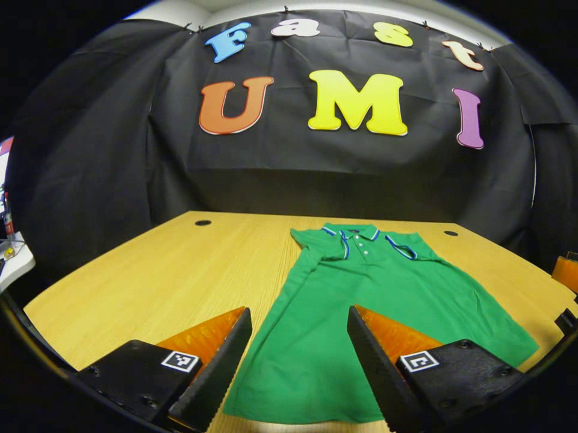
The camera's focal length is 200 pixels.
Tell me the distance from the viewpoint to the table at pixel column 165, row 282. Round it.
27 cm

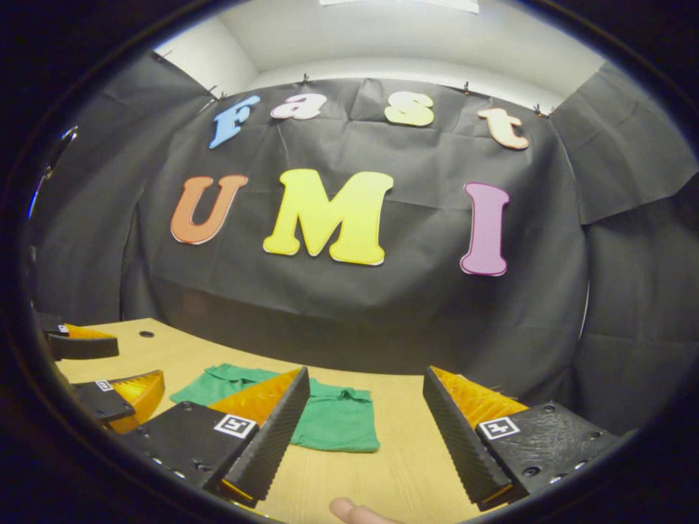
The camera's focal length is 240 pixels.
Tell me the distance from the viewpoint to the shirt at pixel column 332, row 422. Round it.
34 cm

